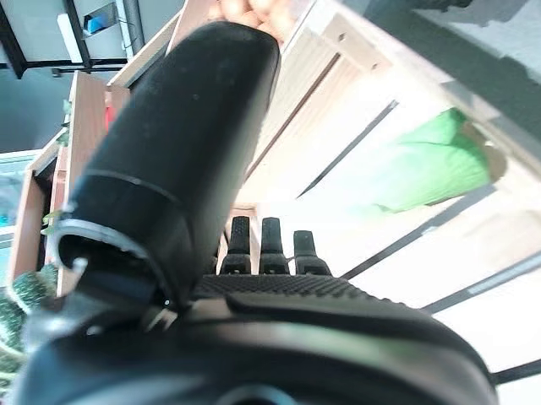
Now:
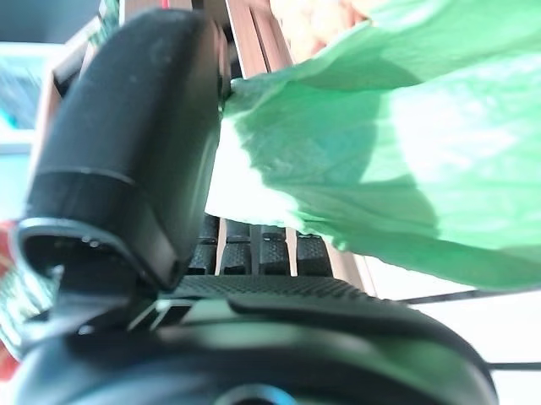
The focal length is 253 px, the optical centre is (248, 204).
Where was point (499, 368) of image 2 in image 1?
hidden
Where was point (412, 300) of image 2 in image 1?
hidden
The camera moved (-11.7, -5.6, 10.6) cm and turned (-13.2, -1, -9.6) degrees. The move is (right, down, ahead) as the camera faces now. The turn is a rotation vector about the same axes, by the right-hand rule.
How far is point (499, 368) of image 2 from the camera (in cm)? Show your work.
Match in image 1: hidden, so can't triangulate
Depth by eye ≈ 24.6 cm
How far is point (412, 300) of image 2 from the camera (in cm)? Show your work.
Match in image 1: hidden, so can't triangulate
Depth by eye ≈ 30.7 cm
